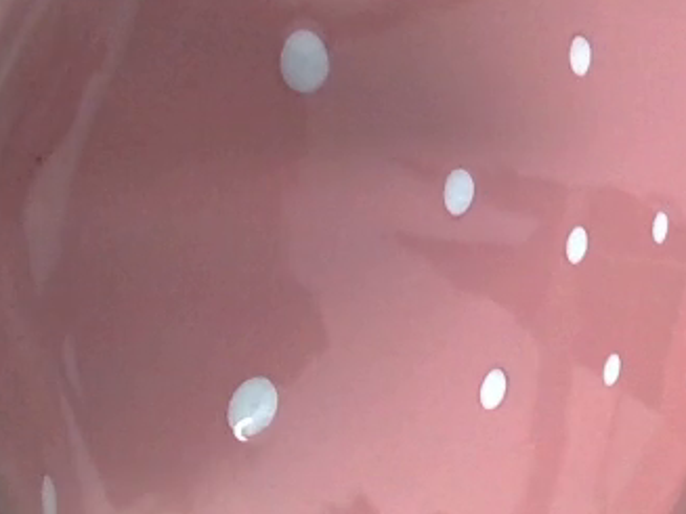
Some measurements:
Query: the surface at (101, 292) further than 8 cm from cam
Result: yes
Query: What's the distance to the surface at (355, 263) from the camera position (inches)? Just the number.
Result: 5.5
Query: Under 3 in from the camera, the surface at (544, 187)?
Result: no
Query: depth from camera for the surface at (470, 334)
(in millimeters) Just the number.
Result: 157
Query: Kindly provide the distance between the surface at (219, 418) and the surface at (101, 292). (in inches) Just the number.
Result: 1.1
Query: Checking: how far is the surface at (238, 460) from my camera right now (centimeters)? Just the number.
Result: 13.1
